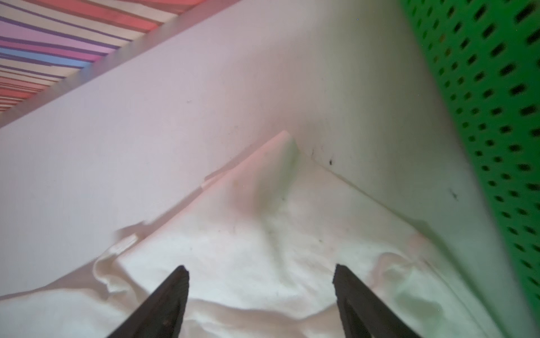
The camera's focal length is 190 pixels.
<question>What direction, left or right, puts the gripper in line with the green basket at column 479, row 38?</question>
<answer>right</answer>
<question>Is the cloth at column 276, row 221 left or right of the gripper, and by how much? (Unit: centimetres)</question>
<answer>right by 1.4</answer>
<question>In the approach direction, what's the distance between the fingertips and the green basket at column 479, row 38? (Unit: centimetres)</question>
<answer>2.3</answer>
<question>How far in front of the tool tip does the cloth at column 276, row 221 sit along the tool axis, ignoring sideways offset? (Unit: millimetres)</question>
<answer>43</answer>
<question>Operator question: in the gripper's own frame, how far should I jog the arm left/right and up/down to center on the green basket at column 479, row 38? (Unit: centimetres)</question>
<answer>right by 8.5 / up by 9.7</answer>
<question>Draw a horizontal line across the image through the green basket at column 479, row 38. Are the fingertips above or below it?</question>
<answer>below</answer>
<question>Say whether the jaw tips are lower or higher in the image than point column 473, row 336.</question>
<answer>higher</answer>
